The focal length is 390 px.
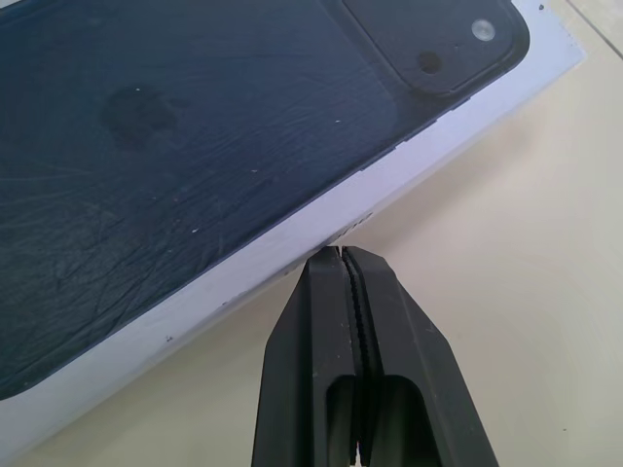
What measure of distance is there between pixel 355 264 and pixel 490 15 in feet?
0.268

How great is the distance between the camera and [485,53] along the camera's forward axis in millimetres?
102

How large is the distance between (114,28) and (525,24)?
0.359 feet

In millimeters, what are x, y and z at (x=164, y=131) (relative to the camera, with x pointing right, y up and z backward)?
(-34, 24, -92)

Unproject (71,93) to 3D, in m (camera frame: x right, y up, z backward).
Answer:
(-0.057, 0.033, -0.092)

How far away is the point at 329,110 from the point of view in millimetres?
97

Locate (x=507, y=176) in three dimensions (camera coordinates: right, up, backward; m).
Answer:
(0.078, 0.022, -0.149)

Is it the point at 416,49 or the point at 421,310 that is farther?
the point at 416,49

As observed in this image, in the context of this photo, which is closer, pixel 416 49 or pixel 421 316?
pixel 421 316

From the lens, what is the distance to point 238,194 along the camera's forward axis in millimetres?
92

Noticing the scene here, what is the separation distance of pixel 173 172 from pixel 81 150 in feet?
0.073

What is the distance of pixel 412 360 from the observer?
0.061m

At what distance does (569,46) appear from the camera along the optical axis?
108 millimetres

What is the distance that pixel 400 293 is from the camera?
74mm

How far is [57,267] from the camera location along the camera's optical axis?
0.276 ft

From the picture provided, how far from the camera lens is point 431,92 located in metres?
0.100

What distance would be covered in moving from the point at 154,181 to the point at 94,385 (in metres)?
0.046

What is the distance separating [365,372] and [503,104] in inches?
3.12

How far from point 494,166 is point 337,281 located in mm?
105

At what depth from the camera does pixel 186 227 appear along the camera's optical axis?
0.291ft
